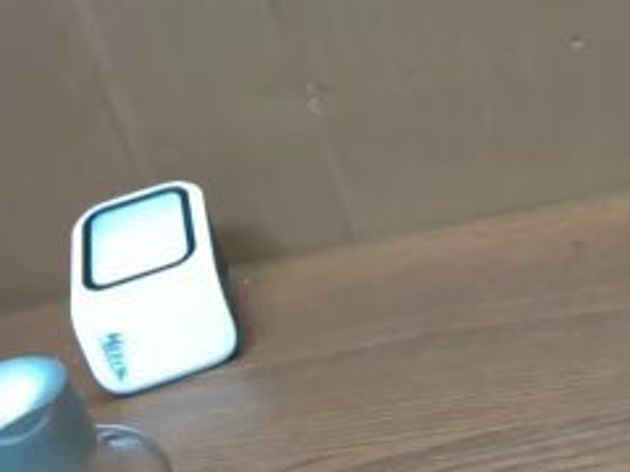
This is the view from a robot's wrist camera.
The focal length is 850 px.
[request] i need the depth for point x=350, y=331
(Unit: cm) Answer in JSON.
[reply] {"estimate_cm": 53.7}
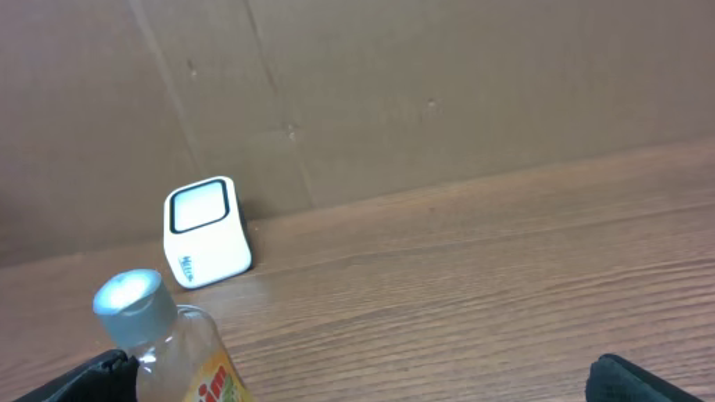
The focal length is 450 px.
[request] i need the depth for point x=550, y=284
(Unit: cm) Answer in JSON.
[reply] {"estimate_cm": 38.0}
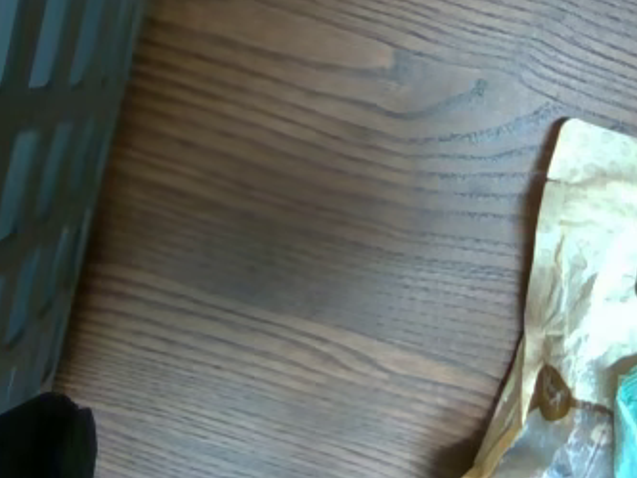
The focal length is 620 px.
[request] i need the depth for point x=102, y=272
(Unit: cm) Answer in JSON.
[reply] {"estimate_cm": 27.8}
